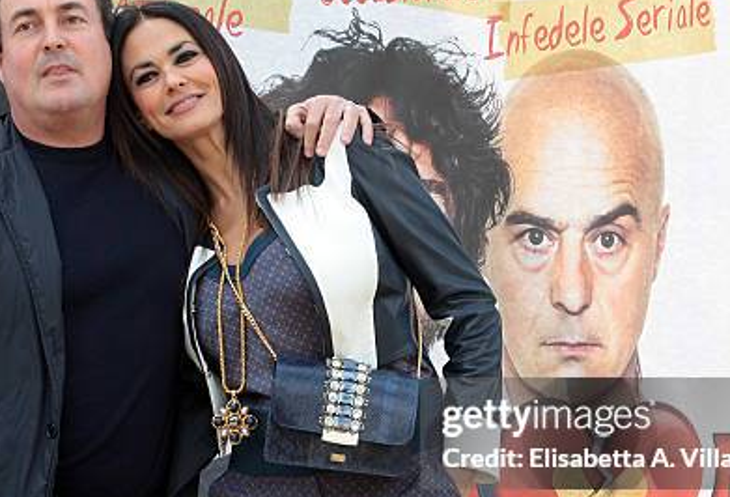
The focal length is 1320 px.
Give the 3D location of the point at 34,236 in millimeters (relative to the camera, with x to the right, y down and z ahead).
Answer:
(-555, -21, 2201)

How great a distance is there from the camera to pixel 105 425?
2.25m

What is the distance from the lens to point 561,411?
135 inches

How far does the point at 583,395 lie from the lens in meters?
3.42

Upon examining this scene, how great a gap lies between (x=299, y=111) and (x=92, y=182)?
393 mm

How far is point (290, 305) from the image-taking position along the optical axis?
220cm

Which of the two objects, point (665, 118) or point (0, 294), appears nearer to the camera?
point (0, 294)

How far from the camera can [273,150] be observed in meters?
2.30

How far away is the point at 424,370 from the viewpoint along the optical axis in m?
2.33

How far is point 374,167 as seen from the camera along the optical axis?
2.27m

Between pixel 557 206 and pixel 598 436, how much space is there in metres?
0.61

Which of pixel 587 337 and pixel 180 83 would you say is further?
pixel 587 337

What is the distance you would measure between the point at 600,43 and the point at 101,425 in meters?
1.81

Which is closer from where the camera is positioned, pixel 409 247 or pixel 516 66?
pixel 409 247

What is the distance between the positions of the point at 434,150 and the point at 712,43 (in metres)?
0.82

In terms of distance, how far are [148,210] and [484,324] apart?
630mm

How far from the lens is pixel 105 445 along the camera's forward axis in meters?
2.26

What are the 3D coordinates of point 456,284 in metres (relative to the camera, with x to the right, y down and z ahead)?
(0.16, 0.06, 2.25)

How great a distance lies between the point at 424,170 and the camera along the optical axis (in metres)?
3.35

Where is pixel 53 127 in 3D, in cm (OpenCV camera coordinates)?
(-55, -21, 233)

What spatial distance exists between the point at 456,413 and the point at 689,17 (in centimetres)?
169
